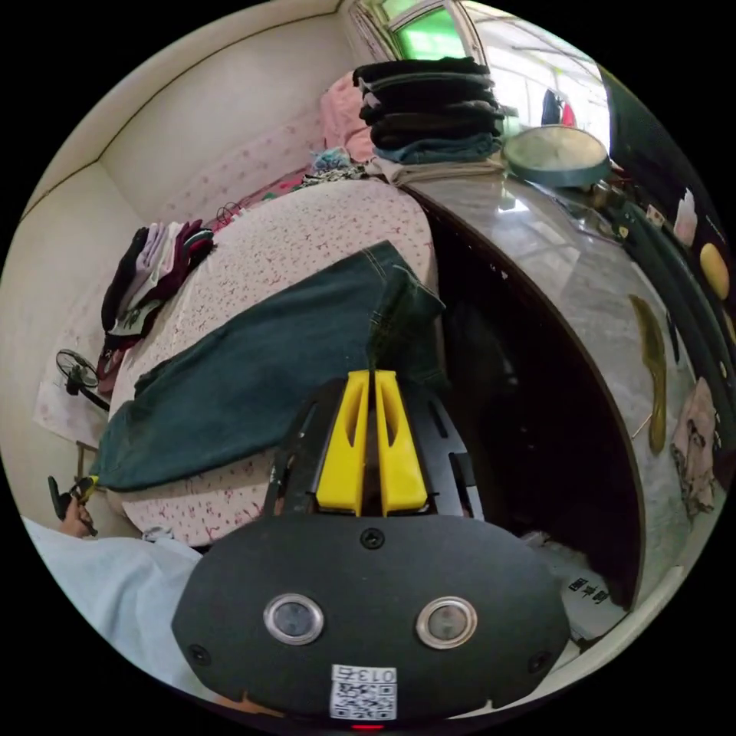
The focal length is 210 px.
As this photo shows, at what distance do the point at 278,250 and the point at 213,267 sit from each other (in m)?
0.391

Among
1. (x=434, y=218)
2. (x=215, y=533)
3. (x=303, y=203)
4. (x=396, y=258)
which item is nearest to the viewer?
(x=215, y=533)

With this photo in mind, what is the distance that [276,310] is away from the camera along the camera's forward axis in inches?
15.09

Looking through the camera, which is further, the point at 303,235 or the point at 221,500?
the point at 303,235

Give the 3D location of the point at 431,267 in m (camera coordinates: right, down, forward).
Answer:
(0.108, -0.185, 0.347)

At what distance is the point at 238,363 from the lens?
0.349m

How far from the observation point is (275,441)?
0.838 ft

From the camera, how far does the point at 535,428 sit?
1.554ft

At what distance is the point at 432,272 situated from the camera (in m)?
0.348

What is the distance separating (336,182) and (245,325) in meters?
0.867

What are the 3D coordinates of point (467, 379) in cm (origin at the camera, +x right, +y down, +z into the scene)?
(42.9, 3.5, 89.1)

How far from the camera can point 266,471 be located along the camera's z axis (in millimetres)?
246

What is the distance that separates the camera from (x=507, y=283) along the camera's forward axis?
30.7 centimetres

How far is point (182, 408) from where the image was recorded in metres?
0.346

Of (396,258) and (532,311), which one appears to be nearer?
(532,311)

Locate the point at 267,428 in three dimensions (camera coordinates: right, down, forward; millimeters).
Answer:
(-144, 78, 273)

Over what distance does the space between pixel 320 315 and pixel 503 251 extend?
328 millimetres

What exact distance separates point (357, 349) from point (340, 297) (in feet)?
0.373

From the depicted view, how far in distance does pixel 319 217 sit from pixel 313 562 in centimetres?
77.3

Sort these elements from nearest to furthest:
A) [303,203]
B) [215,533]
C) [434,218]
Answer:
[215,533], [434,218], [303,203]

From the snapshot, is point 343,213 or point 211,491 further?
point 343,213

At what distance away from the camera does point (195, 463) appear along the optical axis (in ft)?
0.908

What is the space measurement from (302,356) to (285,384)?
49 mm
